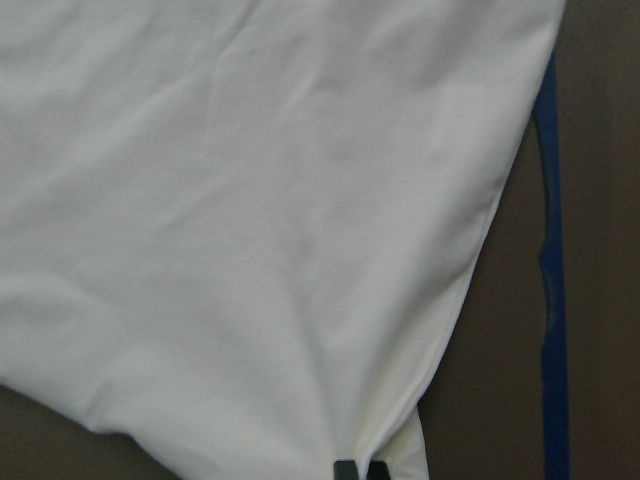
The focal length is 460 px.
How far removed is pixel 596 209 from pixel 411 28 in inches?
4.47

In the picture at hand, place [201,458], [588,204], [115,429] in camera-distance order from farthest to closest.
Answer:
[115,429], [201,458], [588,204]

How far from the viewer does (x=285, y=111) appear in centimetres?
23.0

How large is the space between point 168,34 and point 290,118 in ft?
0.252

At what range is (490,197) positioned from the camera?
0.683 ft

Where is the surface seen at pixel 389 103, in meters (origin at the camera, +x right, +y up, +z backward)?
(0.033, 0.064, -0.221)

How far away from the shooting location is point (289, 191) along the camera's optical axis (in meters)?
0.229

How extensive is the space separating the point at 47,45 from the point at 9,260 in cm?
12.0

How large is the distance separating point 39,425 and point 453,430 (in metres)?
0.212

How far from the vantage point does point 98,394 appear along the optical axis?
24.4 centimetres

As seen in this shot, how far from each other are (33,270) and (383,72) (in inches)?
8.41

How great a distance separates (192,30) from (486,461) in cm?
24.4

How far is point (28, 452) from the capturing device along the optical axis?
0.806 ft

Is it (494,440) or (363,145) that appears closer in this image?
(494,440)

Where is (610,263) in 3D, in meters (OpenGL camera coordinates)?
(0.116, -0.010, -0.186)

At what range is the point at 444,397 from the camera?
201mm

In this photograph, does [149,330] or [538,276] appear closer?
[538,276]

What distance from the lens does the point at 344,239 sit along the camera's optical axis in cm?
21.8

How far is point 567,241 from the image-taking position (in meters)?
0.190

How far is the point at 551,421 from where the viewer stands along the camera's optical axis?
0.191 metres

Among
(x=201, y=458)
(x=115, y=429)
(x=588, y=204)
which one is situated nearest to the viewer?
(x=588, y=204)

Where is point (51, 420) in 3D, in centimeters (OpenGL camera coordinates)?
(-14.4, -9.7, -24.5)
